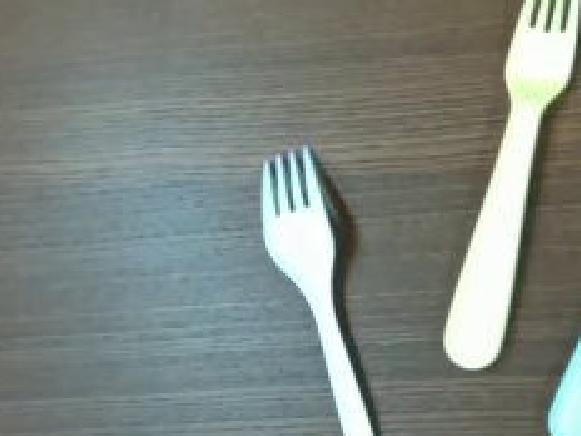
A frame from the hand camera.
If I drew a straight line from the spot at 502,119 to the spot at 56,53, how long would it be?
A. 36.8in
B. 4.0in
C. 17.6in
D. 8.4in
D
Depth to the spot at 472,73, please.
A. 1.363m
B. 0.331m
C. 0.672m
B
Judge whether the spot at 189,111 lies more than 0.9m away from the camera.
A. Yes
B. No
B
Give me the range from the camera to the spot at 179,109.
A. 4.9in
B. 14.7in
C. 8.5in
B
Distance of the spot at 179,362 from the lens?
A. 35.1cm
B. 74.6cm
A
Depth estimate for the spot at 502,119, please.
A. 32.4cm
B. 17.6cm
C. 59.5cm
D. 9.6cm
A
